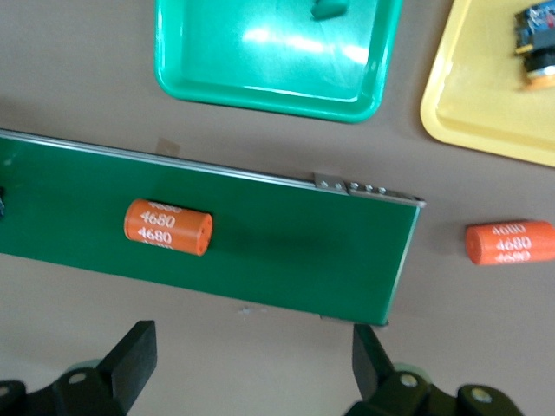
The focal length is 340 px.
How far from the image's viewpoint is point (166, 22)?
14.27 inches

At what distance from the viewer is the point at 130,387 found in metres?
0.12

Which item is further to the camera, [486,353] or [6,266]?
[6,266]

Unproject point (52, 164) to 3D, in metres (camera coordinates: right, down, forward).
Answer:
(-0.253, -0.050, 0.371)

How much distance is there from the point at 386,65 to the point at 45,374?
71.8 centimetres

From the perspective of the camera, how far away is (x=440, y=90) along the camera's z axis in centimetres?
36.4

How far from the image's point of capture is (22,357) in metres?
0.57

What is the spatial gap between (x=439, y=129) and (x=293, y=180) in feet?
0.54

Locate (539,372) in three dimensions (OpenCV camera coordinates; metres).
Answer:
(0.365, 0.229, 0.468)

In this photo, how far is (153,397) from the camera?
57.0 cm

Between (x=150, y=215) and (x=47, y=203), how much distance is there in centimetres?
13.9

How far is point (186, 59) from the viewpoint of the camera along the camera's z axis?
0.39m

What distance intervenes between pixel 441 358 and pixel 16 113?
67.1cm

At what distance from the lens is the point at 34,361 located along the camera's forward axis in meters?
0.57

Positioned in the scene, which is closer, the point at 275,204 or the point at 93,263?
the point at 275,204

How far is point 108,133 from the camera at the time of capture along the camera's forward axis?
429 millimetres

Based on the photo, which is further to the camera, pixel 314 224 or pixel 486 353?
pixel 486 353
